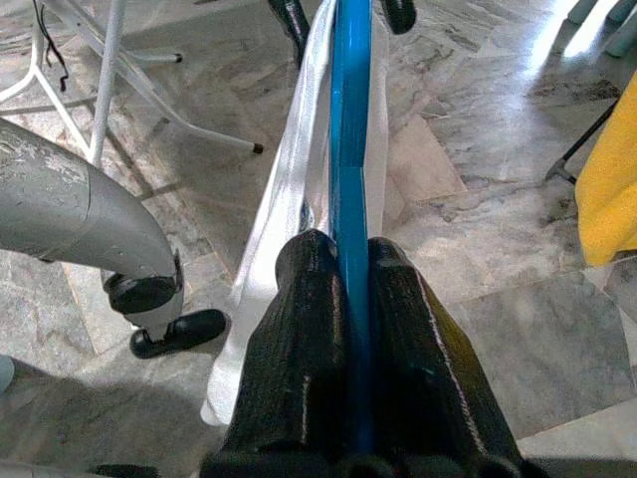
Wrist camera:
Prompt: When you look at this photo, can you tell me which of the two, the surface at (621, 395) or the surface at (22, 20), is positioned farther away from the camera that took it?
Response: the surface at (22, 20)

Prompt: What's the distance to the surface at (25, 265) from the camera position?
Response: 0.839 metres

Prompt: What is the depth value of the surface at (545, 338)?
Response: 0.846 metres

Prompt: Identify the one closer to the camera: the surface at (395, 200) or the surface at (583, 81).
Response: the surface at (395, 200)

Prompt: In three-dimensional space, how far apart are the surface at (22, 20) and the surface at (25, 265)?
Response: 0.946 metres

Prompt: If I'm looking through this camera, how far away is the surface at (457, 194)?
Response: 1.030 metres

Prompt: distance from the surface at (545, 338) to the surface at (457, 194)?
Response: 0.390 metres

